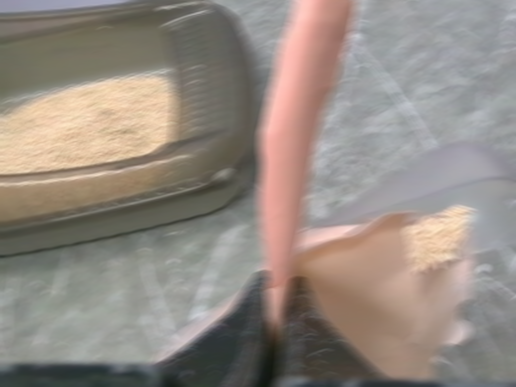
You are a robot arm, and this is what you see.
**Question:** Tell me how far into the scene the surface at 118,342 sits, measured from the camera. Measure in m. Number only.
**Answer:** 0.389

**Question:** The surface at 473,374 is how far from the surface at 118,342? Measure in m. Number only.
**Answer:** 0.276

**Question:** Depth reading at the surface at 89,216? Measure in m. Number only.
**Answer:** 0.402

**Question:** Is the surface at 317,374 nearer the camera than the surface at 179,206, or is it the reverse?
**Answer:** surface at 317,374

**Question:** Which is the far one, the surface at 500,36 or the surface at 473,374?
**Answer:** surface at 500,36

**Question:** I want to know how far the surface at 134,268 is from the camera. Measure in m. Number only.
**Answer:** 0.430

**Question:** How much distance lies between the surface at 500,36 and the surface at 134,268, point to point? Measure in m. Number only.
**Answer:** 0.480

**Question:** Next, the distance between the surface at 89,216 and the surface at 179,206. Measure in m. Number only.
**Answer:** 0.072

